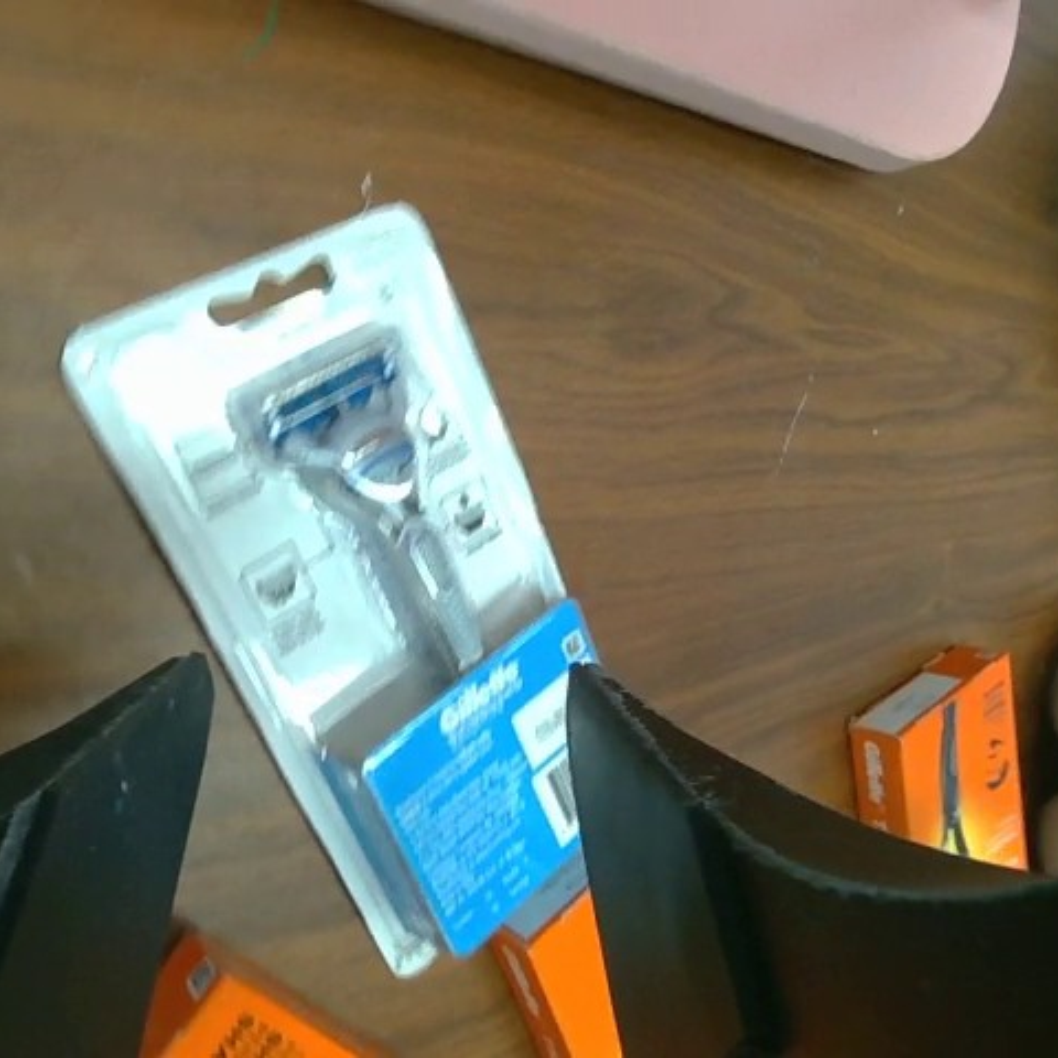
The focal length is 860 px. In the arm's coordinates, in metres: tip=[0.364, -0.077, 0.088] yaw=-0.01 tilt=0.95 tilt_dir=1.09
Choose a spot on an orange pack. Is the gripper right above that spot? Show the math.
Orange pack: at (935, 748)
Where the gripper would land: (229, 626)
Gap right in the image ~ 0.311 m
Gap up in the image ~ -0.074 m
Image right, in the arm's axes = (cos(yaw), sin(yaw)) = (cos(-0.01), sin(-0.01)) = (1.000, -0.010)
Image up, in the arm's axes = (-sin(yaw), cos(yaw)) = (0.010, 1.000)
Move = gap right * image right + gap up * image up = 0.311 * (1.000, -0.010) + (-0.074) * (0.010, 1.000) = (0.310, -0.077) m
New position = tip + move = (0.364, -0.077) + (0.310, -0.077) = (0.674, -0.154) m
Length of the move = sqrt(0.310**2 + (-0.077)**2) = 0.319 m
Lined up (within 0.02 m)? 0.319 >= 0.02, so no
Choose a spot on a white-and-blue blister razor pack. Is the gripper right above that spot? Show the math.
White-and-blue blister razor pack: at (294, 413)
Where the gripper would land: (229, 626)
Gap right in the image ~ 0.014 m
Gap up in the image ~ 0.053 m
Image right, in the arm's axes = (cos(yaw), sin(yaw)) = (cos(-0.01), sin(-0.01)) = (1.000, -0.010)
Image up, in the arm's axes = (-sin(yaw), cos(yaw)) = (0.010, 1.000)
Move = gap right * image right + gap up * image up = 0.014 * (1.000, -0.010) + 0.053 * (0.010, 1.000) = (0.015, 0.053) m
New position = tip + move = (0.364, -0.077) + (0.015, 0.053) = (0.379, -0.024) m
Length of the move = sqrt(0.015**2 + 0.053**2) = 0.055 m
Lined up (within 0.02 m)? 0.055 >= 0.02, so no
